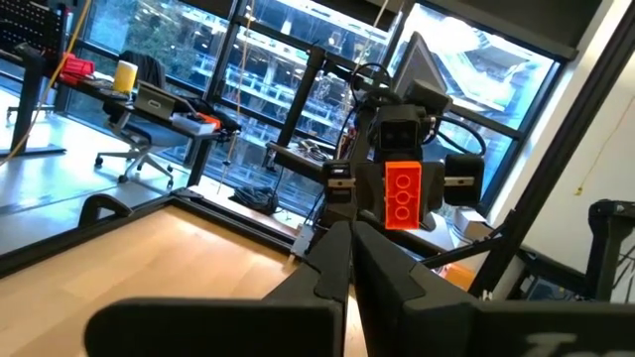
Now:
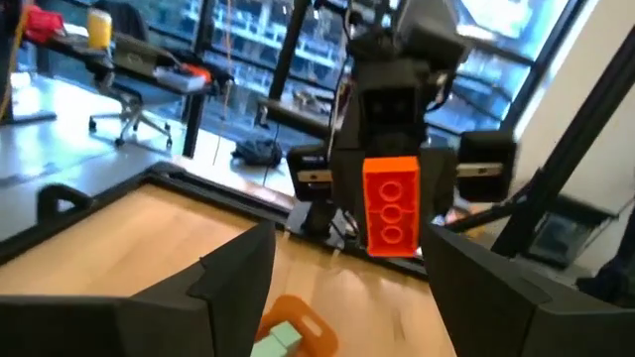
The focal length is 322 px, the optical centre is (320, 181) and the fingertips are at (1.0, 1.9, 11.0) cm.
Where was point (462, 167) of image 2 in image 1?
[447, 178]
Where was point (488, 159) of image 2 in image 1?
[465, 174]
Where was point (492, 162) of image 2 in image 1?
[467, 176]
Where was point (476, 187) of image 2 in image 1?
[456, 195]
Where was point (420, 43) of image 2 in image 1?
[418, 95]
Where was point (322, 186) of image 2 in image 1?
[344, 192]
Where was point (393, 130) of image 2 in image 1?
[399, 151]
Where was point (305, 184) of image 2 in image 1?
[331, 191]
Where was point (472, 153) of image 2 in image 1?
[454, 166]
